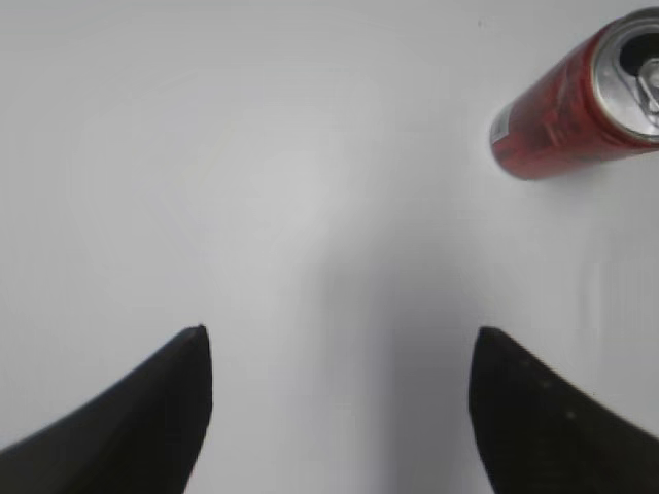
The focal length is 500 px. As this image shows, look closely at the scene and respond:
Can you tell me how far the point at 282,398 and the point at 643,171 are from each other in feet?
0.94

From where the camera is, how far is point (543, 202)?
345mm

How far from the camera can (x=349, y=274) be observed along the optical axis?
0.34m

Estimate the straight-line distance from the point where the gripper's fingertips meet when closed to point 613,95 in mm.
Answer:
157

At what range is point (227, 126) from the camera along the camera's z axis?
1.116 feet

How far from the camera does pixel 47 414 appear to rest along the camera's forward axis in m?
0.34

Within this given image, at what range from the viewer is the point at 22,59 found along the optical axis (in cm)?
33.5

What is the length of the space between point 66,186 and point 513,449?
0.33 m

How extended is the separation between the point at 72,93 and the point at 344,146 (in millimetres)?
182

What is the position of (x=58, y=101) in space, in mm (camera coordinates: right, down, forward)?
(-179, -85, 336)

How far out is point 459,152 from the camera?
1.127 feet

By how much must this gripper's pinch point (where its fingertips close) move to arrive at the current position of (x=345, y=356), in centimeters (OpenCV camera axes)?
(0.8, 5.1, 22.7)

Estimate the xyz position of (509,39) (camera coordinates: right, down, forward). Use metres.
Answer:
(0.120, -0.128, 0.341)

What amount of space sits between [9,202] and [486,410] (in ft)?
1.11

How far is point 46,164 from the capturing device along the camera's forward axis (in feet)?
1.11

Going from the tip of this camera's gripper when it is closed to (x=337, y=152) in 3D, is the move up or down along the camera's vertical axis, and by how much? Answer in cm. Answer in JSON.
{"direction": "up", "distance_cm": 8.8}

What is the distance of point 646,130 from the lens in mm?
195

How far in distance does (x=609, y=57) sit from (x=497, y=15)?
167mm

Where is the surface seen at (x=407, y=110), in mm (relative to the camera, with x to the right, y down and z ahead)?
(52, -81, 342)

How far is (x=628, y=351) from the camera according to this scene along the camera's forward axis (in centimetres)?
35.1

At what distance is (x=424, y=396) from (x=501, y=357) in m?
0.26

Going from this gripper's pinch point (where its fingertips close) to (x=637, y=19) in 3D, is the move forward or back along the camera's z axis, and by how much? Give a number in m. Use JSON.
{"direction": "forward", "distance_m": 0.069}
